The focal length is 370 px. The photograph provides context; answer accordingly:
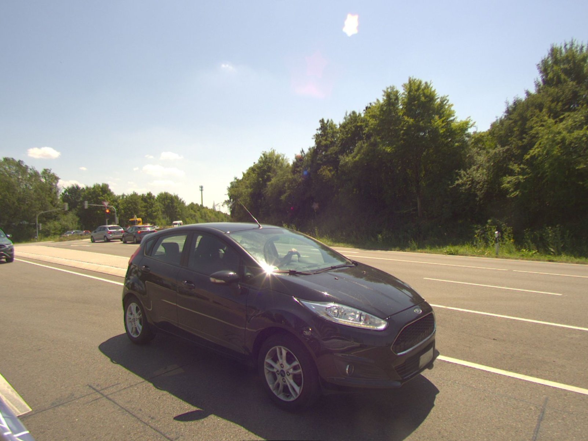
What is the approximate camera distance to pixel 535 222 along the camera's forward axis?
2050 centimetres

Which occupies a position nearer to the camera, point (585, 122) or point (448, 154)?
point (585, 122)

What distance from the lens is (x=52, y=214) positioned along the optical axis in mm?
72506

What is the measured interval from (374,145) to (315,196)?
8532 mm

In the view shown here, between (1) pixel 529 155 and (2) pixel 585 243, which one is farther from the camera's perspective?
(1) pixel 529 155

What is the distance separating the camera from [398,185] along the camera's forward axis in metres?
27.5

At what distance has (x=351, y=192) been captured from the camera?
2990 centimetres

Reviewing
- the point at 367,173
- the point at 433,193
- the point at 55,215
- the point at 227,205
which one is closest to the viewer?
the point at 433,193

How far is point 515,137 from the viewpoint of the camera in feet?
71.2

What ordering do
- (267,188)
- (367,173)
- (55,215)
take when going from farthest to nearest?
1. (55,215)
2. (267,188)
3. (367,173)

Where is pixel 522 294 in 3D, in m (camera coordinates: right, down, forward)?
(4.78, 1.50, 7.84)

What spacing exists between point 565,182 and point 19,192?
80878mm

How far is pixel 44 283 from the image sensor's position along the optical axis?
9.57 m

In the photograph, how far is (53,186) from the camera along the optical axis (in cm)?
7828

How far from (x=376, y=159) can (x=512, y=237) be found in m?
10.6

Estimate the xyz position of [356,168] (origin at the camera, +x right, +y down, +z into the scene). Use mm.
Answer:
(4723, -3771, 27776)

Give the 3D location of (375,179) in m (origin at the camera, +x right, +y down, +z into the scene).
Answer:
(6.40, -3.12, 29.27)

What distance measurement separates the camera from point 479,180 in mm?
22051

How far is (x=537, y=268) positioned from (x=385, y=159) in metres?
13.6

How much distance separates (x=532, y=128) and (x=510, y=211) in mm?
4693

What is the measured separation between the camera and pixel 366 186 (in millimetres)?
29818

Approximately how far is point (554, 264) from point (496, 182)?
8633 mm

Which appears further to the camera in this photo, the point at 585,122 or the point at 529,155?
the point at 529,155
